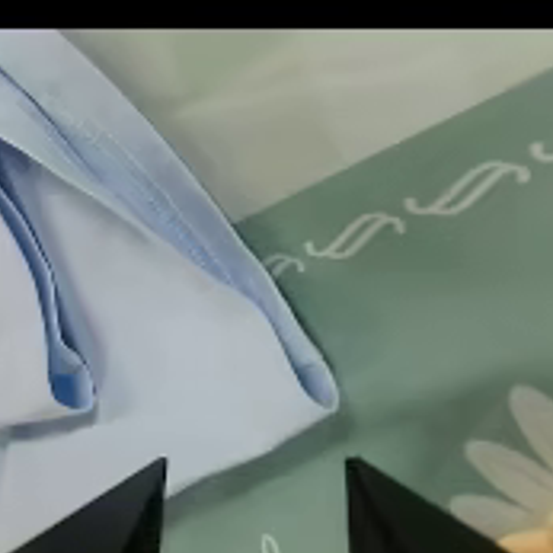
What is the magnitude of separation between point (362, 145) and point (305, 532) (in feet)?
0.451

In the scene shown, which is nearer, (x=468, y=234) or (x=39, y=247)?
(x=468, y=234)

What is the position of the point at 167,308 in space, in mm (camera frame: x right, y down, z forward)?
(-38, 11, 258)

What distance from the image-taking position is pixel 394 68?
20.4cm

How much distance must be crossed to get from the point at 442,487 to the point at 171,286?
11.2 centimetres

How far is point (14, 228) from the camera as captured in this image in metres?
0.289

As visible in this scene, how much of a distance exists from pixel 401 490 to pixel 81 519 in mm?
72

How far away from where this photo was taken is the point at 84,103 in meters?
0.256

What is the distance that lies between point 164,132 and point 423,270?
0.101 m

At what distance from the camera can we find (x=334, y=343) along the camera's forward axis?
0.752 feet

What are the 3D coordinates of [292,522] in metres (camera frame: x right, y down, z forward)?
(0.006, 0.089, 0.259)

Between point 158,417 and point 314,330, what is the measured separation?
0.263 ft

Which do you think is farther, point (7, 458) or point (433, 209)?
point (7, 458)

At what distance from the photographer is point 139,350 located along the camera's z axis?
0.270 metres

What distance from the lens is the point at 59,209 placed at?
0.284 meters

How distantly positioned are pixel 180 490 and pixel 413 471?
10.1 centimetres

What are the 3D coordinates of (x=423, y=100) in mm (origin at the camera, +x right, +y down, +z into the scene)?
(39, -47, 201)

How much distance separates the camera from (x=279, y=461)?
255 millimetres

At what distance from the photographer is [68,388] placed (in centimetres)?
28.9

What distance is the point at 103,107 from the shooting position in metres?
0.253

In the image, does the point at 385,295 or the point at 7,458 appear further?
the point at 7,458
